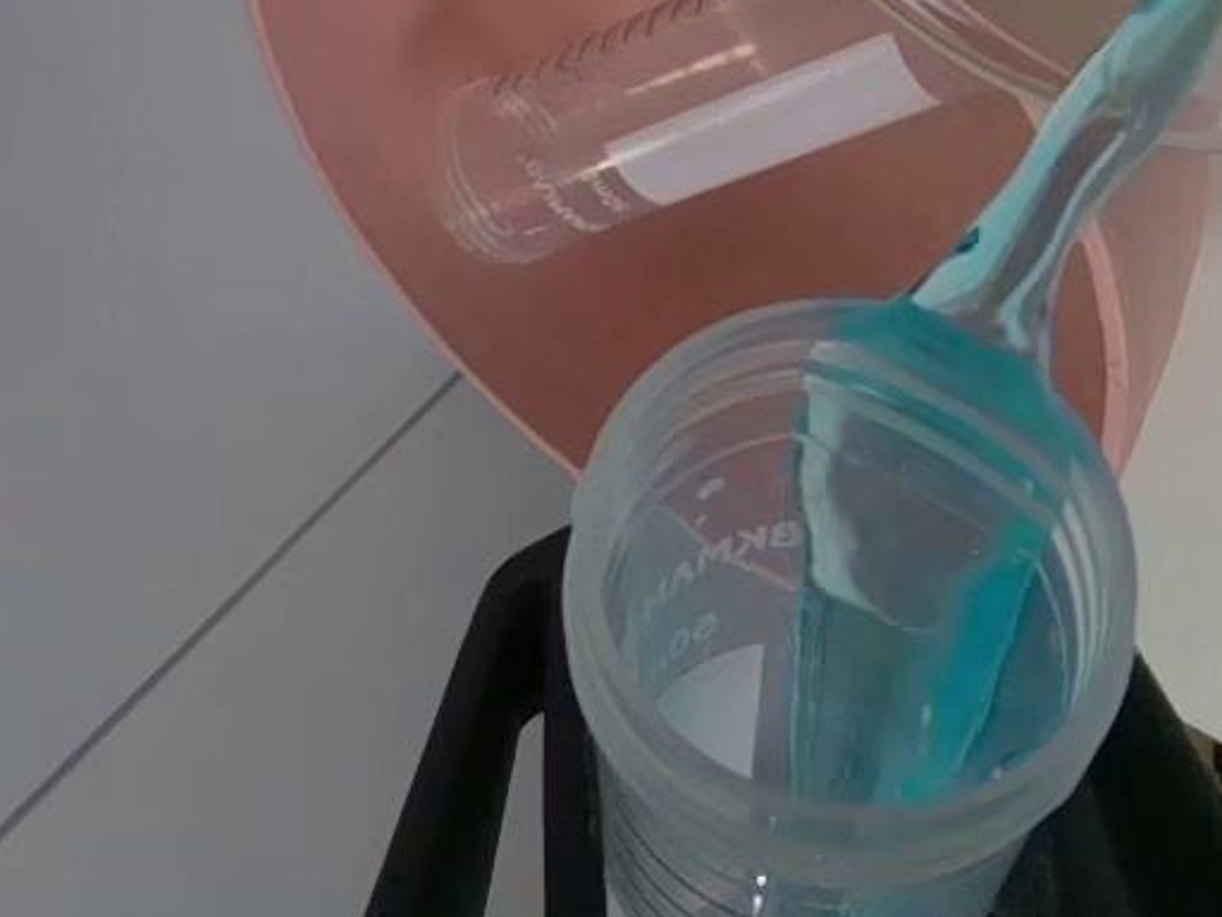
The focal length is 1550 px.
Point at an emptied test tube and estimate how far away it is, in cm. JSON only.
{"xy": [762, 68], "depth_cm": 21.6}
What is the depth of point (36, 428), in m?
0.318
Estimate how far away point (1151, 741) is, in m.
0.098
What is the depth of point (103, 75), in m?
0.291
